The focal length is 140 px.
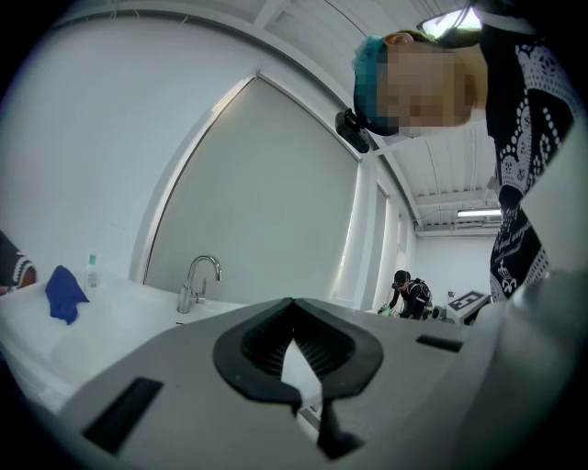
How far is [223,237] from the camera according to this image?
762 millimetres

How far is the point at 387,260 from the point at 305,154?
2090 millimetres

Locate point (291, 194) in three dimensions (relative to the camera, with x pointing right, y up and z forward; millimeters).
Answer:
(-8, 296, 1061)

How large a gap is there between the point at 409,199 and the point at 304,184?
2.777 m

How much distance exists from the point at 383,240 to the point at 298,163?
79.04 inches

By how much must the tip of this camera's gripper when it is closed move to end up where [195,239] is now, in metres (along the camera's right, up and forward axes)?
(-0.541, 0.013, 0.558)

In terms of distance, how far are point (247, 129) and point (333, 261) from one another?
4.482ft

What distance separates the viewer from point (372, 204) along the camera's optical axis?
155.5cm

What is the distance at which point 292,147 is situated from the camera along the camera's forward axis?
107.7 centimetres

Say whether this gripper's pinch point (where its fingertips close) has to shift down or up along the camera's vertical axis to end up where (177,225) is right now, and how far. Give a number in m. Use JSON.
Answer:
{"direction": "up", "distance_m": 0.088}

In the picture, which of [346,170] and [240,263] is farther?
[346,170]

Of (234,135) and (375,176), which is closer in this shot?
(234,135)

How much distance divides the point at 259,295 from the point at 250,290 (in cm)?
7.8

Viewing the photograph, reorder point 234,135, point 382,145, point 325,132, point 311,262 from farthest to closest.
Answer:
1. point 382,145
2. point 325,132
3. point 311,262
4. point 234,135

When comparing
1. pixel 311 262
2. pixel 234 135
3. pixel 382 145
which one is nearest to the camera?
pixel 234 135

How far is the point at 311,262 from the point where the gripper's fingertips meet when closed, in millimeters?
1101

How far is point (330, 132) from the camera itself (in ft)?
4.655

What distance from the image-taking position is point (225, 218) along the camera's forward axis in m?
0.772

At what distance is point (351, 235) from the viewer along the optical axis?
59.95 inches

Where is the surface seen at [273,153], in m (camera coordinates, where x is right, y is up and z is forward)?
(-0.147, 0.596, 0.969)

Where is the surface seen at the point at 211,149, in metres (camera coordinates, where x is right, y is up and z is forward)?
(-0.500, 0.513, 0.712)

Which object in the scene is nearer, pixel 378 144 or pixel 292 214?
pixel 292 214

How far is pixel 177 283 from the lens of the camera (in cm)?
59.4

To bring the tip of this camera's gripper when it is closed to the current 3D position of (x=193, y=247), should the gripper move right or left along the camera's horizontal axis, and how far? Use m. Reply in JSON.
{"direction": "left", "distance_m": 0.549}

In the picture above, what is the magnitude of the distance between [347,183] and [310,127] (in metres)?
0.761

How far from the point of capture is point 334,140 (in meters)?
1.461

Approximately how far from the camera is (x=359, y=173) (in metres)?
1.717
